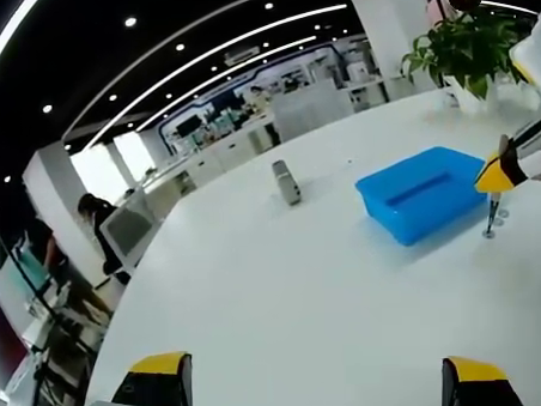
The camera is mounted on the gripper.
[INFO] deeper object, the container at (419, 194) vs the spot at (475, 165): the container at (419, 194)
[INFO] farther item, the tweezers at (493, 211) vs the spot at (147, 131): the spot at (147, 131)
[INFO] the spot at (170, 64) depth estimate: 13.0 feet
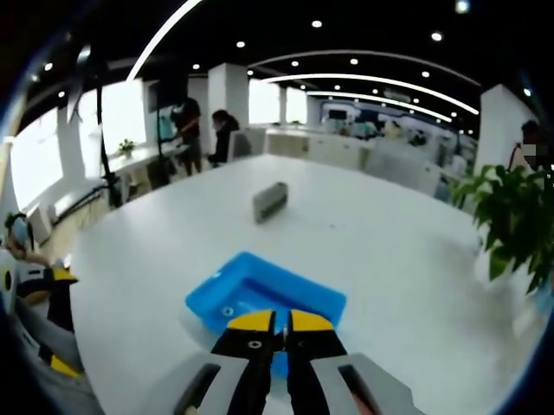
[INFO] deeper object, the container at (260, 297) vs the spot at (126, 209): the spot at (126, 209)
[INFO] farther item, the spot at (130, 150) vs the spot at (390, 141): the spot at (130, 150)
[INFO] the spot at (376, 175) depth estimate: 4.1 feet
